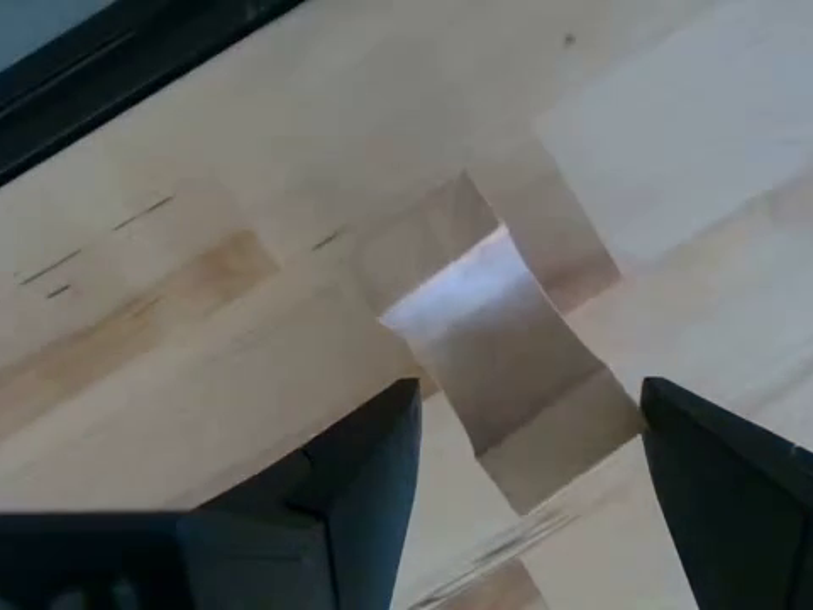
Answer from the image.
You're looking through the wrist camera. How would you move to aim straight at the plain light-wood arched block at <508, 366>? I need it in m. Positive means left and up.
(0.006, 0.008)
